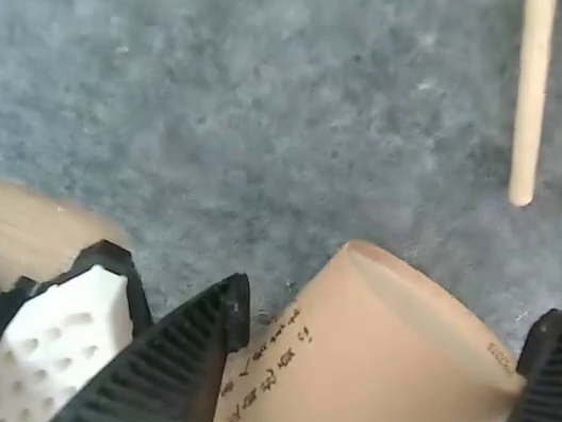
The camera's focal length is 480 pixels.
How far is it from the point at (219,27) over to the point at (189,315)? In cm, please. About 6.6 cm.
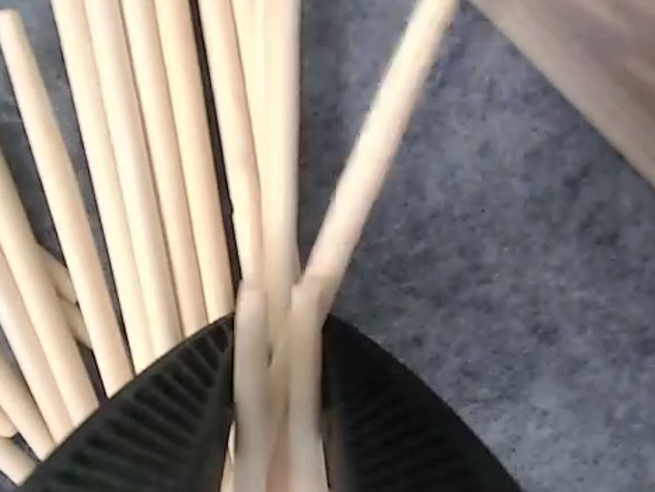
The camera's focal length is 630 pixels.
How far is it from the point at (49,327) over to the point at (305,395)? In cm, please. About 5.0 cm.
